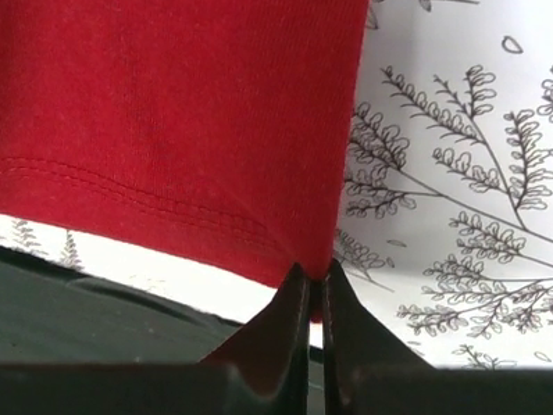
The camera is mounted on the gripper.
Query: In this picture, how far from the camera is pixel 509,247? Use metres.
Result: 0.128
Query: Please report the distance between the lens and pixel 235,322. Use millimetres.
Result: 194
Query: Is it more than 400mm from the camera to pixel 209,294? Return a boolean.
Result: false
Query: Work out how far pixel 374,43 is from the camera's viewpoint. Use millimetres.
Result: 105
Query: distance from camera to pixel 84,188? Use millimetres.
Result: 153
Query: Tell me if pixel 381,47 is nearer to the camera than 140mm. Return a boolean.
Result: true
